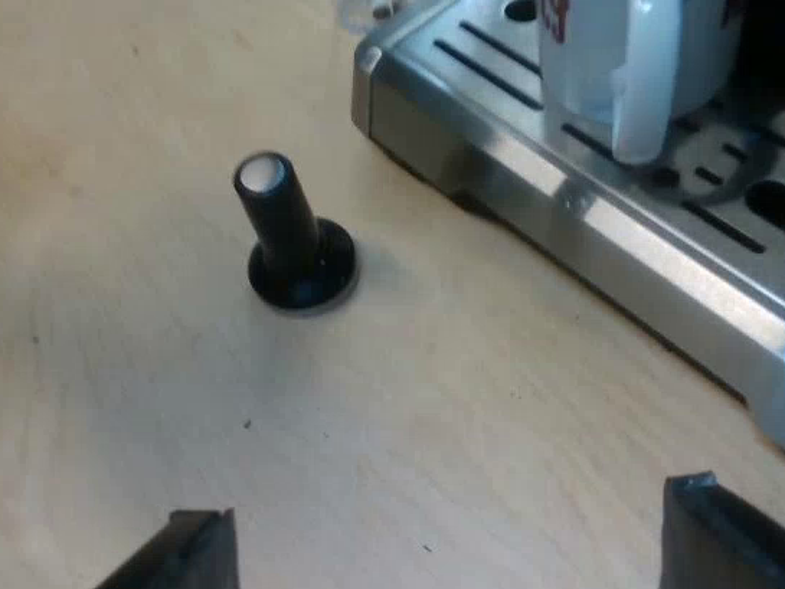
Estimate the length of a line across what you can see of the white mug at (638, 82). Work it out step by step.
Real span ≈ 7.2 cm
Edges: (543, 82), (725, 82)
Apparent span = 725 - 543 = 182 px
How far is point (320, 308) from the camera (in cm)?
39.6
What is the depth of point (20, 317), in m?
0.41
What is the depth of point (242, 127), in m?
0.46
